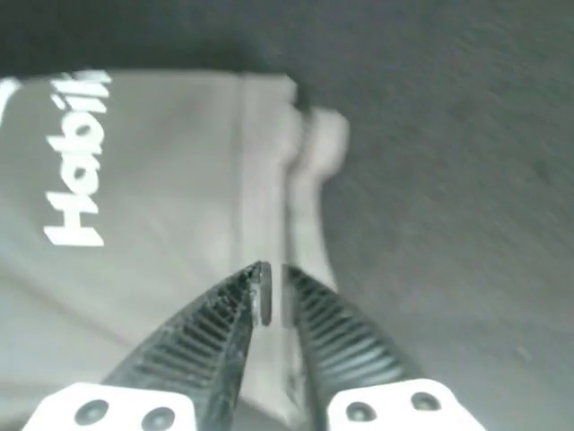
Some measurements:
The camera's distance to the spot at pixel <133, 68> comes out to 183 millimeters.
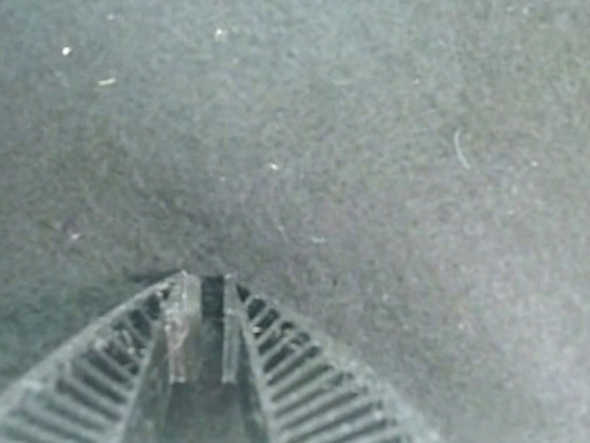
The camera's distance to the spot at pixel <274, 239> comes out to 149 millimeters.
